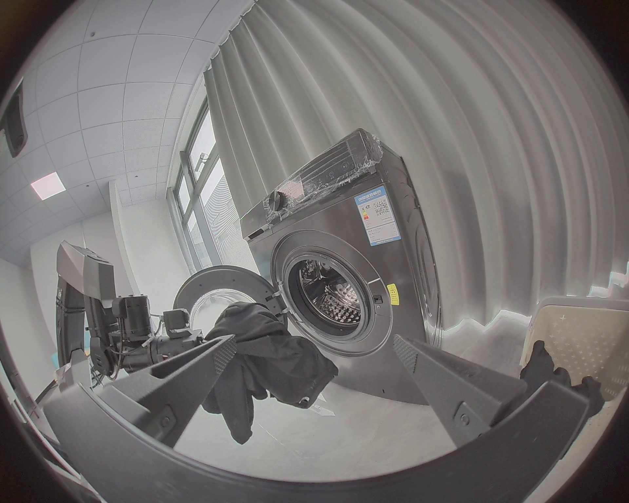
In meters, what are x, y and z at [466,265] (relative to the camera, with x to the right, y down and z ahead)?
(0.670, 0.064, 0.592)

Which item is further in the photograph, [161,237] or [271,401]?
[161,237]

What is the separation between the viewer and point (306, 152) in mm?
869

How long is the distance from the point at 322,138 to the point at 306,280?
760 millimetres

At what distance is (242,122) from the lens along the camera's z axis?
988mm

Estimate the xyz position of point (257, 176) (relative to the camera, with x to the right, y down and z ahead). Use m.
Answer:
(-0.404, -0.532, 1.114)

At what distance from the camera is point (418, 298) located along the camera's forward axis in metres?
0.326

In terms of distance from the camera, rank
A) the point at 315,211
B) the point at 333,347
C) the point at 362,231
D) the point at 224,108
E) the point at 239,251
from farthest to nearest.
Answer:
1. the point at 239,251
2. the point at 224,108
3. the point at 333,347
4. the point at 315,211
5. the point at 362,231

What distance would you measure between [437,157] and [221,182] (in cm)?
224.6

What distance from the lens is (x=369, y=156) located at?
0.948ft

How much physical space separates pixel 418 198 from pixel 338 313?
21.66 inches

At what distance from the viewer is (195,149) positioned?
2099 mm

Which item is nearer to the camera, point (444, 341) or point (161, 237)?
point (444, 341)

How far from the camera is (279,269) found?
2.023 ft

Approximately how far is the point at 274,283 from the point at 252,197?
78.7cm

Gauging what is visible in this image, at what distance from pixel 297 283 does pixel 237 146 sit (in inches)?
45.78

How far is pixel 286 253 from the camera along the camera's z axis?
561 mm

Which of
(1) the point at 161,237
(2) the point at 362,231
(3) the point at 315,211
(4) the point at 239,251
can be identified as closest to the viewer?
(2) the point at 362,231

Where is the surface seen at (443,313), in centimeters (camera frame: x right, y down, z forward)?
(57.9, 28.3, 62.6)

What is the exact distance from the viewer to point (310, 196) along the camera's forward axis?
400 mm

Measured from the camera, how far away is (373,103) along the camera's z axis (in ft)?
1.800

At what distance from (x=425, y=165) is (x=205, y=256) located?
360.1 centimetres

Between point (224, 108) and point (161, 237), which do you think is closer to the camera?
point (224, 108)
